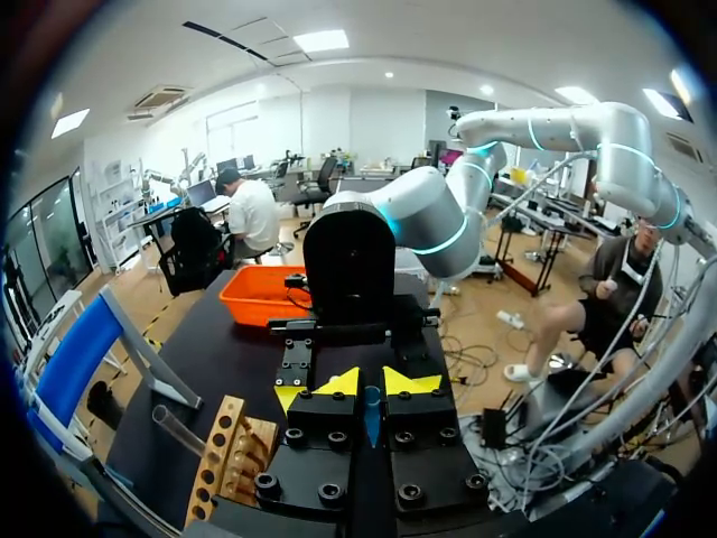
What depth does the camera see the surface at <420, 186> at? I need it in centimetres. 27.7 cm.
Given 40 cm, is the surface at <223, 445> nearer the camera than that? Yep.
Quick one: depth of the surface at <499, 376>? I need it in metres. 1.230 m.
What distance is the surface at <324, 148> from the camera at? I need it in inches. 173.9 in.
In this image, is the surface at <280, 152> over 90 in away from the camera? Yep.
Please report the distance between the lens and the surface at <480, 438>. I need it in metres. 0.815 m.
